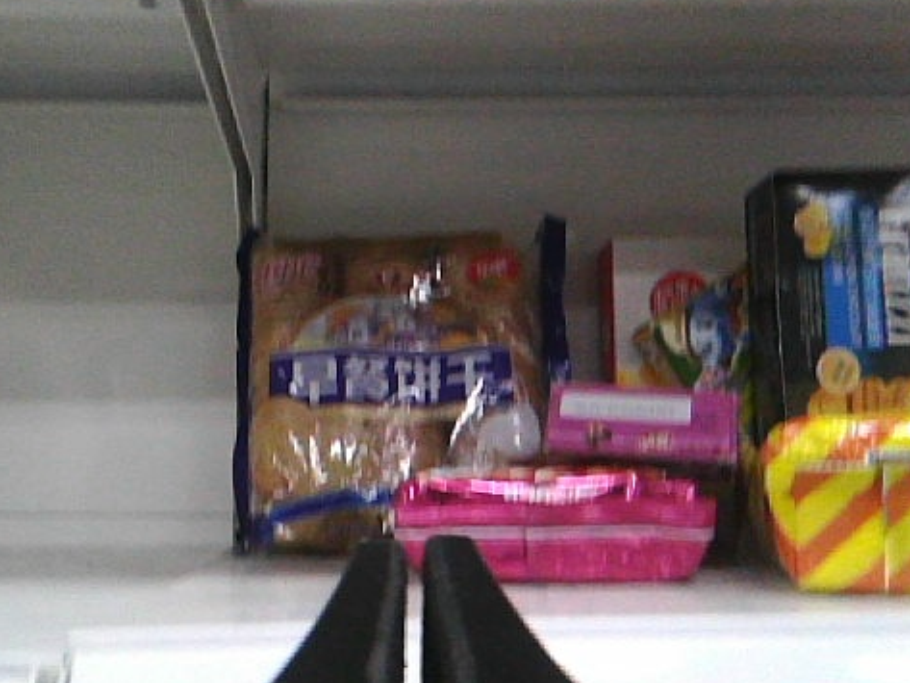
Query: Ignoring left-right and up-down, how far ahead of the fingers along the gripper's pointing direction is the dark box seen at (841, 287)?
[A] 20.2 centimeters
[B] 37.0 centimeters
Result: [B]
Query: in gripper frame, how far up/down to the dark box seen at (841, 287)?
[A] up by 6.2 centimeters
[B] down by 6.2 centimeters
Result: [B]
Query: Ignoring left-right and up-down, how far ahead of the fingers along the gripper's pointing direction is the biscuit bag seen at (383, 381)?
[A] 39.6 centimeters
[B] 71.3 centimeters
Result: [A]
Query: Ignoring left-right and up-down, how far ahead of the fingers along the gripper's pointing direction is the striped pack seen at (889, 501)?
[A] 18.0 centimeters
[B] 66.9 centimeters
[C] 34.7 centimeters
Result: [A]
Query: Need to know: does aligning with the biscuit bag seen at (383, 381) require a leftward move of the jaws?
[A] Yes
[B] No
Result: [A]
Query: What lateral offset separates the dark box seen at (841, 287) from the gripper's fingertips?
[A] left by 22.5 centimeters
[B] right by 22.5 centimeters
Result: [B]
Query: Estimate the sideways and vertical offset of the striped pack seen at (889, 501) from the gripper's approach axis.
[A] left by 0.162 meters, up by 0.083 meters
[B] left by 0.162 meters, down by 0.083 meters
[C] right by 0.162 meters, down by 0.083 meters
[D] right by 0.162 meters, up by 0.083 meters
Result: [C]
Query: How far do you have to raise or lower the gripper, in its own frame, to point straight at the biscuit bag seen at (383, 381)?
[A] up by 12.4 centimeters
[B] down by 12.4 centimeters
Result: [B]
